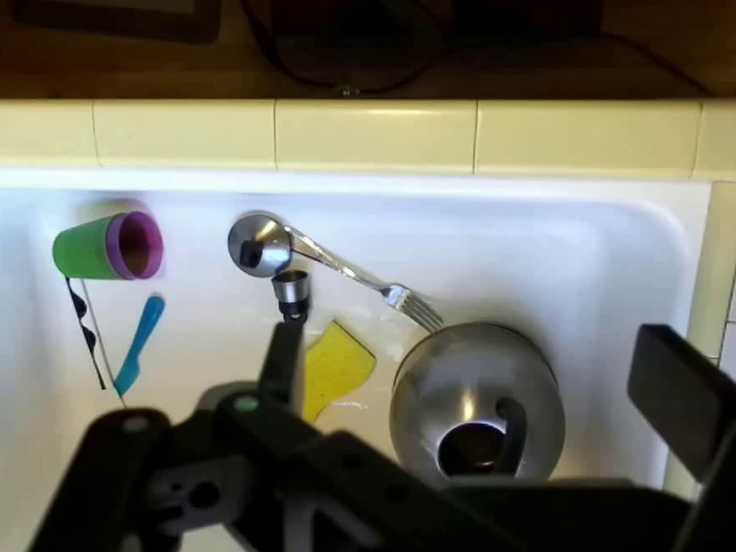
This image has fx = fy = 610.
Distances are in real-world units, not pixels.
The direct distance between point (546, 296) and point (317, 489) works out to 23.9 inches.
Relative to the camera, point (317, 489) sits at a depth of 3.4 inches.
The picture puts point (203, 546) at a depth of 28.4 inches.
